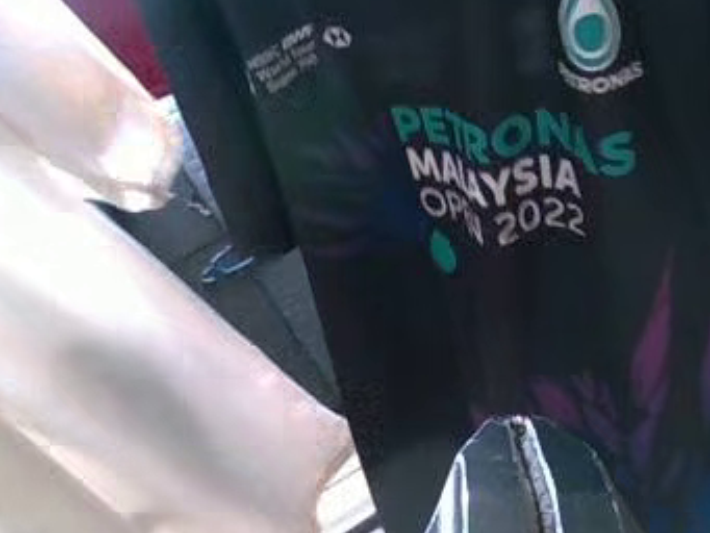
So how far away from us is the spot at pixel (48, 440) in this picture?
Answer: The depth is 51.1 cm.
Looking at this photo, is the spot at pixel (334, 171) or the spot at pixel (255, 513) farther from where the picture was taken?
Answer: The spot at pixel (255, 513), I'd say.
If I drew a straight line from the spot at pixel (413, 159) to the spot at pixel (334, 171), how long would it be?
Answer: Roughly 5.0 cm in a straight line.
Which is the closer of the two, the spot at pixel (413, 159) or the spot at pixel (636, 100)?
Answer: It looks like the spot at pixel (636, 100) is nearer.
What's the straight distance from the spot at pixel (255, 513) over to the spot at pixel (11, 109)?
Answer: Estimated: 30.1 cm.
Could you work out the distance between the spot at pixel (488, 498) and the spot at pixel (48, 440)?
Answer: Looks like 47.8 cm.
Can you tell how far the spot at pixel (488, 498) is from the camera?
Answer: The camera is 8.2 cm from the spot at pixel (488, 498).
